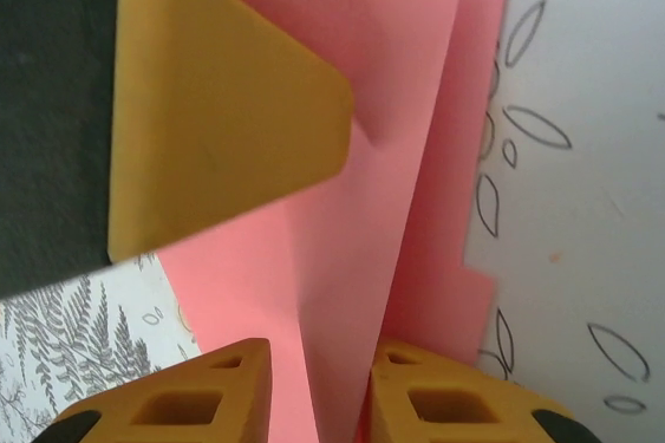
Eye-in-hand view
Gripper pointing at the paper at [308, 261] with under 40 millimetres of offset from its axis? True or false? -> True
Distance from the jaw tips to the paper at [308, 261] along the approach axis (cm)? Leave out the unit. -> 1.1
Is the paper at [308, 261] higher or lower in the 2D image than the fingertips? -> Higher
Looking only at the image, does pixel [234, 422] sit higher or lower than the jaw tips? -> Lower
